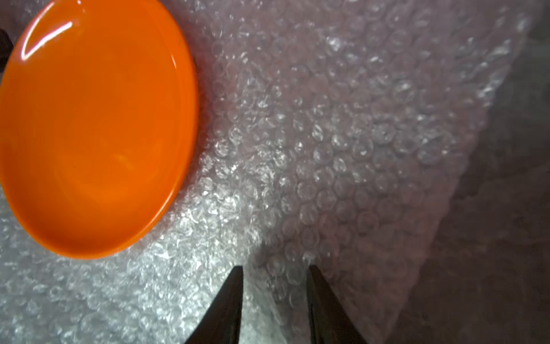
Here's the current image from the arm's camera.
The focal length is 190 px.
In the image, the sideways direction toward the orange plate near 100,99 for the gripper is left.
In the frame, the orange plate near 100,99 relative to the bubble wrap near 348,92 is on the left.
